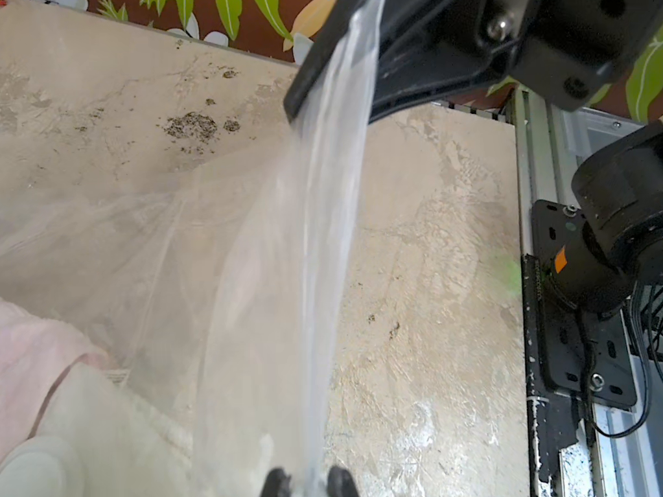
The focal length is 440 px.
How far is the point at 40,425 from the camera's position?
0.244m

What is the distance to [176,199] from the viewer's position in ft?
1.389

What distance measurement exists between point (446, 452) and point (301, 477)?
0.271 metres

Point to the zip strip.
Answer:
[335, 203]

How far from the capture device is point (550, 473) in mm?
326

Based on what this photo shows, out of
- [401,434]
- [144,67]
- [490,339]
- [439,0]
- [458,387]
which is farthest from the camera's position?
[144,67]

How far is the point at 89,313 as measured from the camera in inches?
13.48

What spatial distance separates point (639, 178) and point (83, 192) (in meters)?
0.463

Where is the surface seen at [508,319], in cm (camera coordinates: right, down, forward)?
(15.7, 6.0, 39.8)

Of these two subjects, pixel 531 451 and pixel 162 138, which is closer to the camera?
pixel 531 451

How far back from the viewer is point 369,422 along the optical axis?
1.071ft

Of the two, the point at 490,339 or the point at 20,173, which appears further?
the point at 20,173

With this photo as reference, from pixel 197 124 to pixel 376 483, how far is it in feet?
1.271

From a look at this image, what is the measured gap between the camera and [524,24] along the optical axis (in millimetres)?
132

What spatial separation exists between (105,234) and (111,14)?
0.469 meters

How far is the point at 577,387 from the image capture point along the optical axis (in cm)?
36.1

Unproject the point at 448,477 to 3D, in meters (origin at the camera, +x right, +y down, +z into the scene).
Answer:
(0.082, 0.152, 0.313)

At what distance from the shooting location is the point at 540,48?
0.139m
